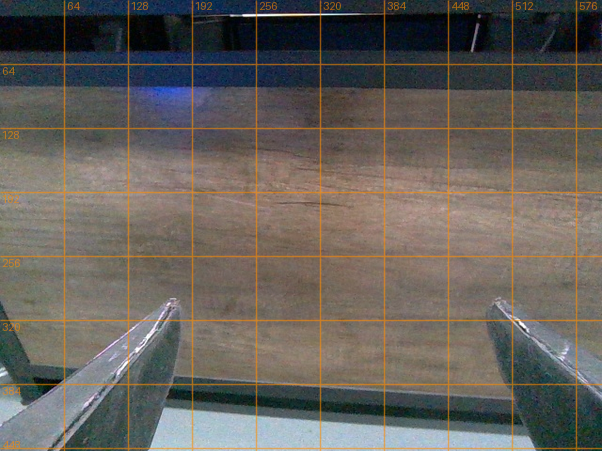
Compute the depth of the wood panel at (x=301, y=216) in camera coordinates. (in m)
Roughly 0.427 metres.
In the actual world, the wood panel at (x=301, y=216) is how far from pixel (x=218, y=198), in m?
Roughly 0.096 metres.
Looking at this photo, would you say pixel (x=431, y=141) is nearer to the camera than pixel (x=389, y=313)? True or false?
True.
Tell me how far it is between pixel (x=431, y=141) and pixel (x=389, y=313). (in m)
Roughly 0.228 metres.
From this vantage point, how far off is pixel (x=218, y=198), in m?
Roughly 0.427 metres.
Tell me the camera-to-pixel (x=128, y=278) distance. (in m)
Roughly 0.494 metres.
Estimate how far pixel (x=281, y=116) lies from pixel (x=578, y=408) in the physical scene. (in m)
Roughly 0.345 metres.
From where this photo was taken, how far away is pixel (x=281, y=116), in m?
Roughly 0.375 metres.
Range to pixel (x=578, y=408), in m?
Roughly 0.072 metres.
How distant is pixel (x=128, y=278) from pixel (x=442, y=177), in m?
Roughly 0.408 metres.
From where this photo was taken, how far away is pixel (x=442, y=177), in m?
Roughly 0.388 metres.
